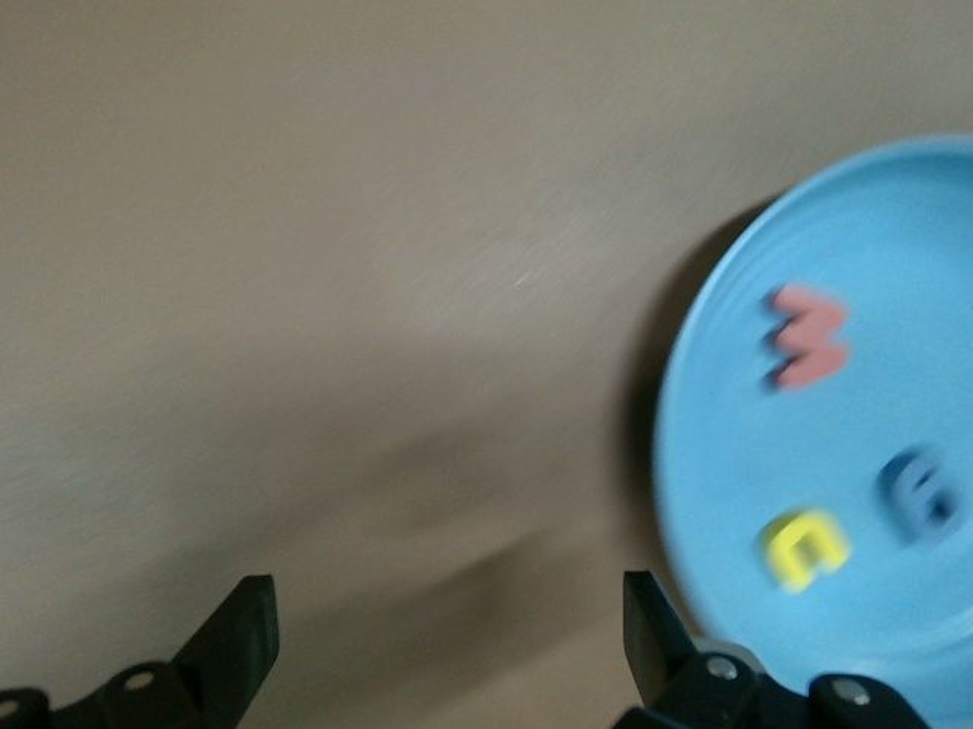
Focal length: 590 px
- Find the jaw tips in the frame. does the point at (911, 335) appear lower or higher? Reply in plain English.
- In the frame, the point at (911, 335) appears higher than the jaw tips.
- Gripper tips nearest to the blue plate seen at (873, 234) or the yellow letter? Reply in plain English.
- The yellow letter sits closer.
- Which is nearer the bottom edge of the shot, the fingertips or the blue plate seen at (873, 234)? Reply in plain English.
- The fingertips are closer to the bottom edge than the blue plate seen at (873, 234).
